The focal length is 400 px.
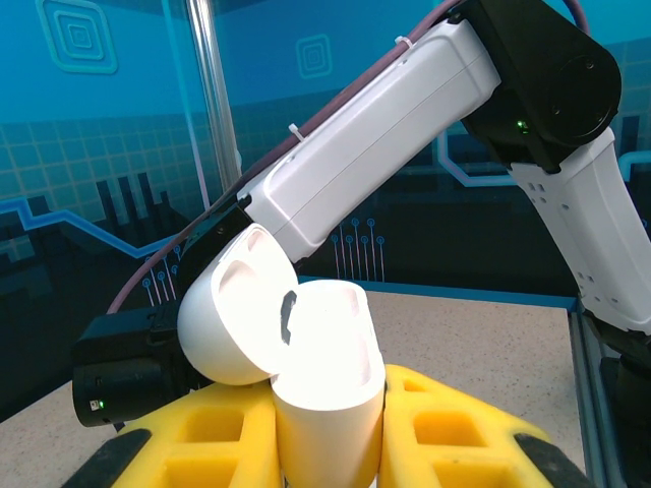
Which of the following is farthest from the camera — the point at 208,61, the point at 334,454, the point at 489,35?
the point at 208,61

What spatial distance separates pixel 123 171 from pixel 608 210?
29.35 inches

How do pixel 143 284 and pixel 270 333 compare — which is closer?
pixel 270 333

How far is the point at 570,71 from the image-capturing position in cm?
24.4

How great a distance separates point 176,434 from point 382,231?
794mm

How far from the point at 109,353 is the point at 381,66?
0.255 meters

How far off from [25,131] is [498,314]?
80.6 cm

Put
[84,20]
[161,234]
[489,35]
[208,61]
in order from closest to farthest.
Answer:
1. [489,35]
2. [84,20]
3. [161,234]
4. [208,61]

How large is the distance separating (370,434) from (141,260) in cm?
79.9

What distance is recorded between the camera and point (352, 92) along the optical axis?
26.2cm

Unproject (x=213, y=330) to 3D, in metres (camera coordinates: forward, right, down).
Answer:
(0.064, -0.018, 0.014)

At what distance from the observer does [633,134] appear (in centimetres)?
60.0

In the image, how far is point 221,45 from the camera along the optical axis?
0.875m

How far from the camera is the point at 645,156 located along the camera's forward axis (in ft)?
1.971

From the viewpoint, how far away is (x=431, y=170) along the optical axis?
754 mm

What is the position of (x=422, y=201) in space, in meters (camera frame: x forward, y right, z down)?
(0.781, 0.192, -0.082)

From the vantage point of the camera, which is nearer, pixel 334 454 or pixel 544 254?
pixel 334 454

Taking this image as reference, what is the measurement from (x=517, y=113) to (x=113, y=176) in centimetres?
69.0

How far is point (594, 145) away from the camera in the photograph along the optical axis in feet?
0.912

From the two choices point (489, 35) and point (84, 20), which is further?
point (84, 20)

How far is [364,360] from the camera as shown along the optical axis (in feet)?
0.252

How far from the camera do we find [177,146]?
843mm

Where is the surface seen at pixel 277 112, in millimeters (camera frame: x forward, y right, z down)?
(867, -106, -288)
